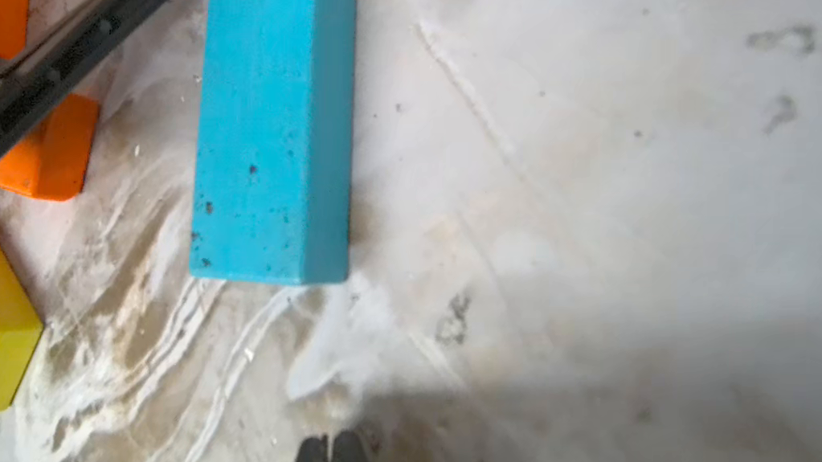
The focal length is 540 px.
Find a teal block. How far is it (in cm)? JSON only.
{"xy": [276, 112], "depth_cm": 10.0}
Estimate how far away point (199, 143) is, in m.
0.110
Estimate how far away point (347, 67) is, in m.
0.106
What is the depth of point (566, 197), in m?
0.083
